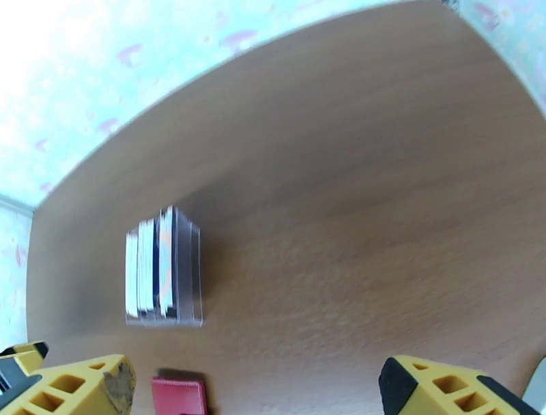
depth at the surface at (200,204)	33.5 centimetres.
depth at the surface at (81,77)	36.8 centimetres.
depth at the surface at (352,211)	26.0 centimetres.
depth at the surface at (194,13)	32.9 centimetres.
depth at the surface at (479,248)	20.2 centimetres.
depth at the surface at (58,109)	40.6 centimetres.
